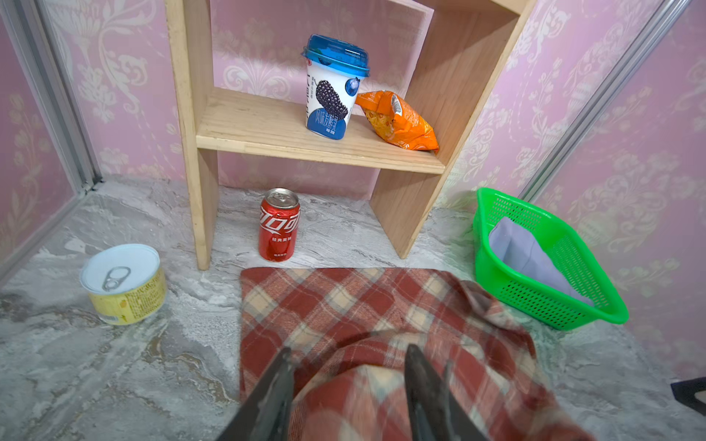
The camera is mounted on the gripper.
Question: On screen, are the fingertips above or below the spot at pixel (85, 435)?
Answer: Above.

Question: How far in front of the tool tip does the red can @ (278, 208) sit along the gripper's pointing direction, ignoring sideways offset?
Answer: About 29.0cm.

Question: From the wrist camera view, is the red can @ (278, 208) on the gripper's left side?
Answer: yes

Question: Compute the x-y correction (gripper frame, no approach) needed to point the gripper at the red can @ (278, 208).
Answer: 11.3cm left; 7.8cm down.

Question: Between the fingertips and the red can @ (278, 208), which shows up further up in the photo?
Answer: The red can @ (278, 208).

